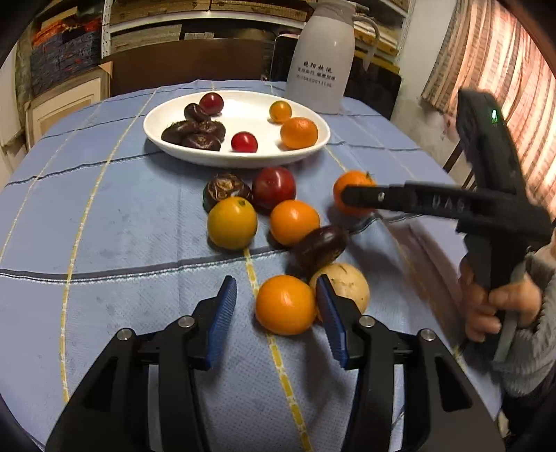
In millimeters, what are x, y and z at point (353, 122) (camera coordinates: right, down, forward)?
(182, -249, 432)

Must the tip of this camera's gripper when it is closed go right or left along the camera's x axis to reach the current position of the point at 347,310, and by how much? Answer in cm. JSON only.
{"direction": "right", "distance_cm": 3.2}

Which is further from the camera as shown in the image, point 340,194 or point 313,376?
point 340,194

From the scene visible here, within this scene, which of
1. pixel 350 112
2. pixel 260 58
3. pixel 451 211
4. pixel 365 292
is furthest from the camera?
pixel 260 58

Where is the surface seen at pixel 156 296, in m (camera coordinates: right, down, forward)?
(-0.081, 0.046, 0.125)

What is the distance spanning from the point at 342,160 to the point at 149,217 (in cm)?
25.5

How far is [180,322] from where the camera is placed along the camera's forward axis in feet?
0.244

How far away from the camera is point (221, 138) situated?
0.241 metres

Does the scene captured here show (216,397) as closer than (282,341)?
Yes

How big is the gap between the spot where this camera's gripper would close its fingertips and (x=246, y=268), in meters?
0.031

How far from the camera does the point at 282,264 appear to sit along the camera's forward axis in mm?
161

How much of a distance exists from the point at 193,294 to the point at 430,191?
0.526ft

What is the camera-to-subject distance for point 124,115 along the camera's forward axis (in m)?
0.302

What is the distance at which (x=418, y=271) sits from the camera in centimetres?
17.6

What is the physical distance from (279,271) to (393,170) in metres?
0.277

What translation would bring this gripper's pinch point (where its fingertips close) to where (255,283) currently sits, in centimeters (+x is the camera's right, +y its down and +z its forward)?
(-1.3, 0.4, 1.6)

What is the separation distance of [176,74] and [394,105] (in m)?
1.517

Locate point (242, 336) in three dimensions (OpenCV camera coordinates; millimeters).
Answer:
(-20, 67, 120)

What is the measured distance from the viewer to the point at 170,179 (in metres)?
0.200

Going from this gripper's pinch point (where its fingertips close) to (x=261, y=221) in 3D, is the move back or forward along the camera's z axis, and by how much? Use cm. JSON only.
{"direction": "forward", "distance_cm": 5.4}

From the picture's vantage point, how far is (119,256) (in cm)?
13.5

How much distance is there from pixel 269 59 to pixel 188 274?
123.3 centimetres

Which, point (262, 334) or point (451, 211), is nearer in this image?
point (451, 211)

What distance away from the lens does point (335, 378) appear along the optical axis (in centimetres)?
10.9

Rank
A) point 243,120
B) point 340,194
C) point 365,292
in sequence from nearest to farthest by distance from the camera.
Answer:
point 365,292 → point 340,194 → point 243,120

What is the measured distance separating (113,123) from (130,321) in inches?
14.67

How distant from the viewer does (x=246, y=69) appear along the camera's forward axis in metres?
0.916
